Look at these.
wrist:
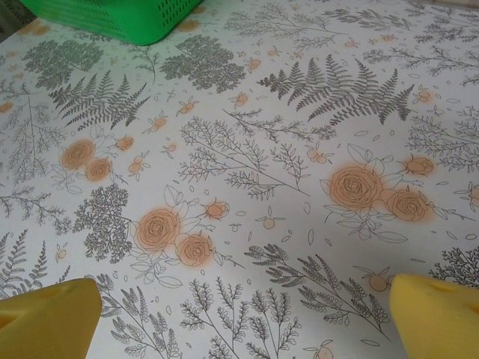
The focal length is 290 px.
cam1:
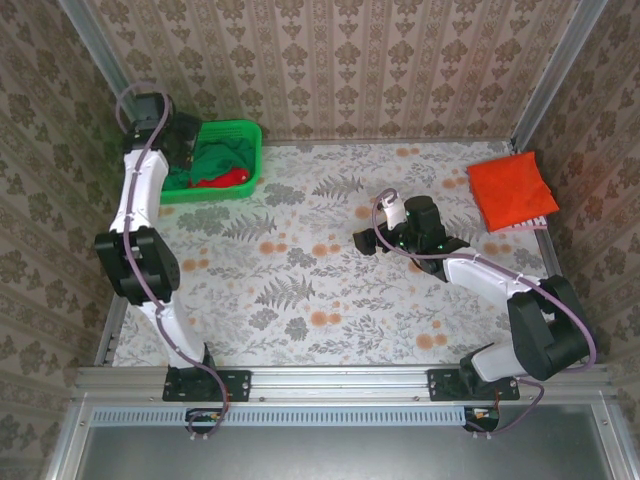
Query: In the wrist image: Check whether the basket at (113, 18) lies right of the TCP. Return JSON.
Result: {"value": false}
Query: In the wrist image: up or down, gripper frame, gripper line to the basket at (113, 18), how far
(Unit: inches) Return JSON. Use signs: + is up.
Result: {"up_in": 4.0}
